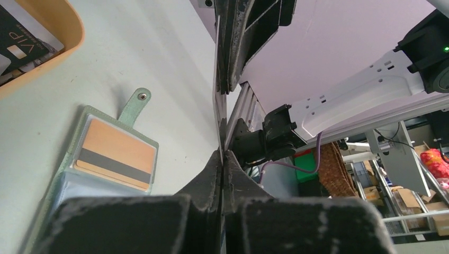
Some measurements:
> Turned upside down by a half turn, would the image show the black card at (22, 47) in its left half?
no
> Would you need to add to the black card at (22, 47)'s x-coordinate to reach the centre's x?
yes
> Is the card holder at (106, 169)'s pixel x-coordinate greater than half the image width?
no
